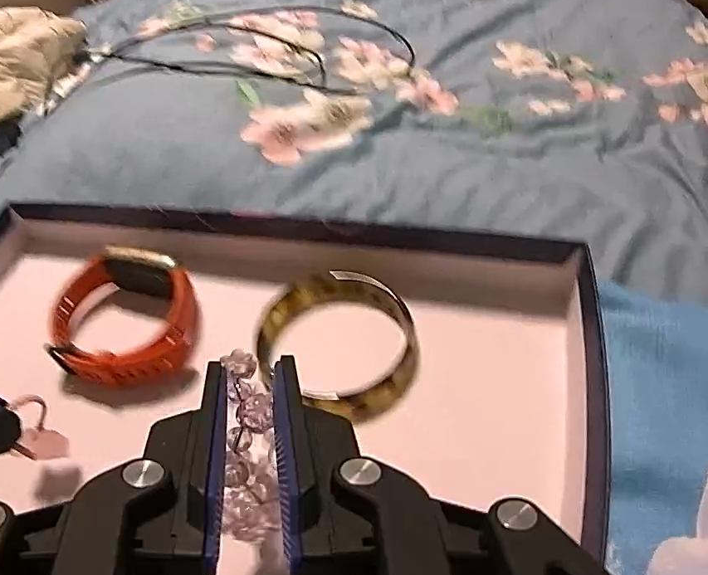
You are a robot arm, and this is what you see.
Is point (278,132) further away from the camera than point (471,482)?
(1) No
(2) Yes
2
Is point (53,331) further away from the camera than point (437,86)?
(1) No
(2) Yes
1
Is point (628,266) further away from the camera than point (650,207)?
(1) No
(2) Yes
1
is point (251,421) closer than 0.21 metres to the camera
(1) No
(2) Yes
2
